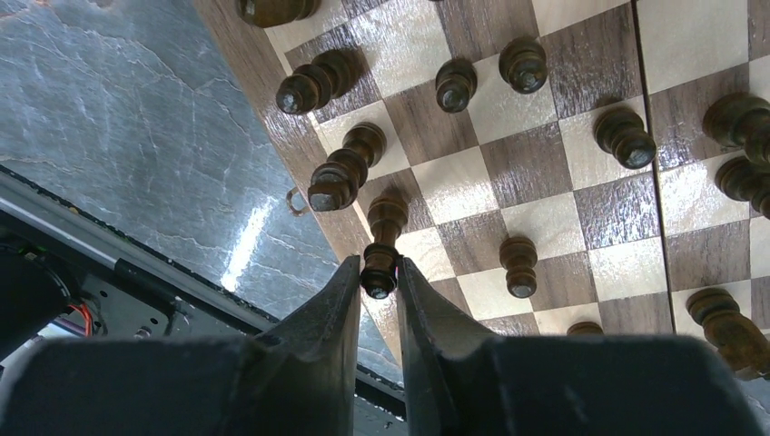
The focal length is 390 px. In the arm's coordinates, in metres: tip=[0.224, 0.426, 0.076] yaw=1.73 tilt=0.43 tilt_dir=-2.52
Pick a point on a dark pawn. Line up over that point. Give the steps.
Dark pawn: pixel (621, 136)
Spot straight below the gripper: (377, 264)
Error right in the picture ≈ 0.077 m
Error up in the picture ≈ 0.049 m
Picture right, in the arm's axes = (cos(yaw), sin(yaw)) = (cos(1.73), sin(1.73)) = (-0.159, 0.987)
Picture up, in the arm's axes = (-sin(yaw), cos(yaw)) = (-0.987, -0.159)
Move = error right × picture right + error up × picture up = 0.077 × (-0.159, 0.987) + 0.049 × (-0.987, -0.159) = (-0.061, 0.068) m
Target = tip + move = (0.224, 0.426) + (-0.061, 0.068) = (0.163, 0.494) m
Distance to move = √((-0.061)² + 0.068²) = 0.091 m
Lined up before the move (within 0.02 m)? 0.091 ≥ 0.02, so no
